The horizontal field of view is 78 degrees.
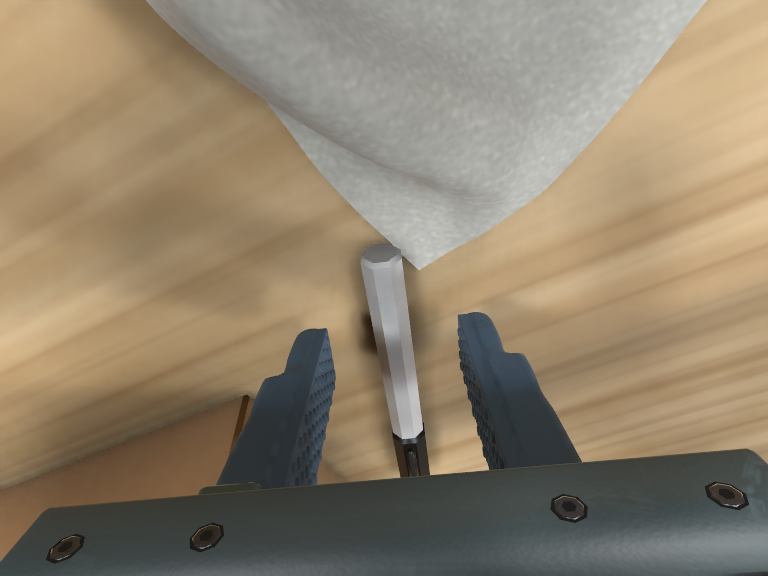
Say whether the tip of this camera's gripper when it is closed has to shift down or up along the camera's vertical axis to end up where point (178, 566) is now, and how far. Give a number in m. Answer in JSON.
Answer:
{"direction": "down", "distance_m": 0.017}

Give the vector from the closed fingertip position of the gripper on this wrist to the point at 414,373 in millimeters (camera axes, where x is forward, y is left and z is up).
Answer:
(33, -9, -15)

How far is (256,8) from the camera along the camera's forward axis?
8.4cm

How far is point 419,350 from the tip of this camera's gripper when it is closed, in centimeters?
4.2

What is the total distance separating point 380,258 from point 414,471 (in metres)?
0.121

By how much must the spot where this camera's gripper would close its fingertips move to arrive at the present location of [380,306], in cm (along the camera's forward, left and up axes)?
(0.5, 0.5, 1.3)

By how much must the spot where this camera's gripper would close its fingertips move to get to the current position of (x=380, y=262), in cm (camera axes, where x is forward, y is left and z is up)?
(-0.5, 0.5, 2.8)

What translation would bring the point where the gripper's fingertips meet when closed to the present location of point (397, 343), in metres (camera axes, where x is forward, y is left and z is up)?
(0.017, -0.001, -0.001)

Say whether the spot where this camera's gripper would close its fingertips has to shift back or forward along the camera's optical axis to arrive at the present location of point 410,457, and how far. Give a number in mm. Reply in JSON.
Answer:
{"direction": "forward", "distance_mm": 58}

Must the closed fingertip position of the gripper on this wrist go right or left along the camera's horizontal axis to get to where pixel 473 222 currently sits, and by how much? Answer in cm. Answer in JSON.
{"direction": "right", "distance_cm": 2.6}

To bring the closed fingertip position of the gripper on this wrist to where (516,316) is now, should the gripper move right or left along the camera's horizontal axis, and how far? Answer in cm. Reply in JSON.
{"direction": "right", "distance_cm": 4.9}

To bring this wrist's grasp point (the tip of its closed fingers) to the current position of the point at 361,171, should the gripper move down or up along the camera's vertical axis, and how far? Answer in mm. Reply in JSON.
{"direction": "up", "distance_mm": 56}

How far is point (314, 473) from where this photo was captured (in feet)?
0.391

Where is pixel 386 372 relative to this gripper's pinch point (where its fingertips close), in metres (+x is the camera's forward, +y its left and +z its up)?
(0.029, 0.003, -0.014)

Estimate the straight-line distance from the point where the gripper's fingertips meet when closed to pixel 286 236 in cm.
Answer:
5.3

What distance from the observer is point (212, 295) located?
0.592 ft

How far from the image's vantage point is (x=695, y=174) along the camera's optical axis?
15.5cm

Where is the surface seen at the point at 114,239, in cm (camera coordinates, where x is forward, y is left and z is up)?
(16.4, 9.2, 1.7)
